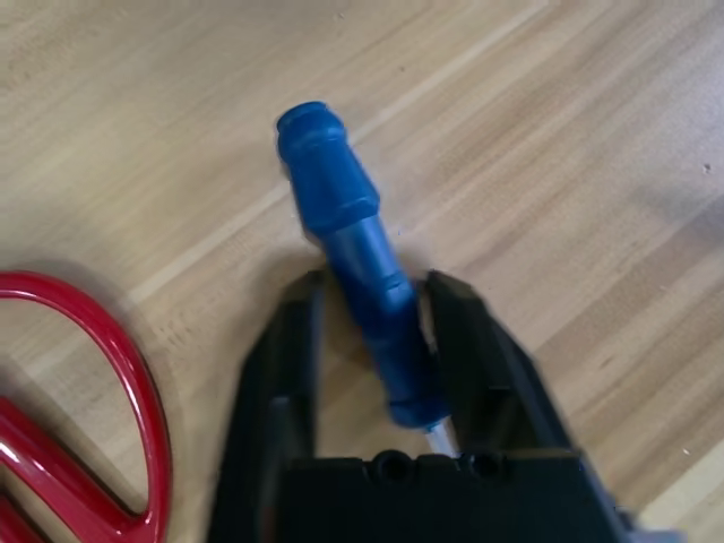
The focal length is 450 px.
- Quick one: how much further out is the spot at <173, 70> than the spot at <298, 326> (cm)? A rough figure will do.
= 3
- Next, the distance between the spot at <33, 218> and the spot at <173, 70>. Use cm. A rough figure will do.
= 6
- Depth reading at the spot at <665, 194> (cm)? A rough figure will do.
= 14
